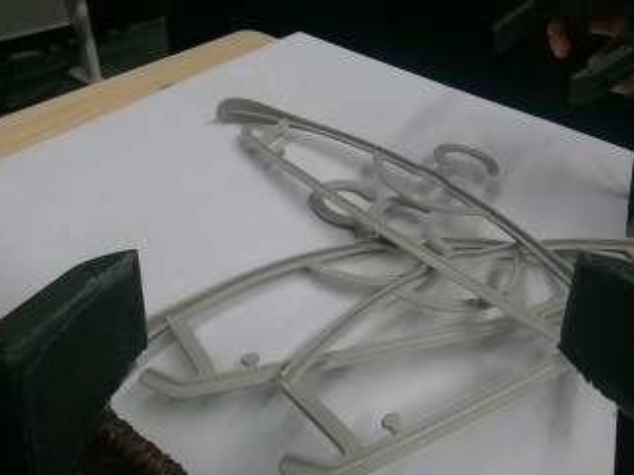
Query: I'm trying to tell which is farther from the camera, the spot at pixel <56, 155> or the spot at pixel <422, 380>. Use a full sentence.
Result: Out of the spot at pixel <56, 155> and the spot at pixel <422, 380>, the one further from the camera is the spot at pixel <56, 155>.
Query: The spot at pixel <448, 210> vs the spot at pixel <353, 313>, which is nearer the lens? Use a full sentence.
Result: Comparing how far the spot at pixel <448, 210> and the spot at pixel <353, 313> are from the camera, the nearer is the spot at pixel <353, 313>.
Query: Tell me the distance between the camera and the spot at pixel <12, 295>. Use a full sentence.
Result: The spot at pixel <12, 295> appears at a camera distance of 28 centimetres.
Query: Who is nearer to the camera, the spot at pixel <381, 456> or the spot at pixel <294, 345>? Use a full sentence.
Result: From the camera's viewpoint, the closer of the spot at pixel <381, 456> and the spot at pixel <294, 345> is the spot at pixel <381, 456>.
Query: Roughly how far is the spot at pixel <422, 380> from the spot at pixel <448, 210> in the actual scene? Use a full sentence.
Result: Measured in 3D, the distance from the spot at pixel <422, 380> to the spot at pixel <448, 210> is 18 centimetres.
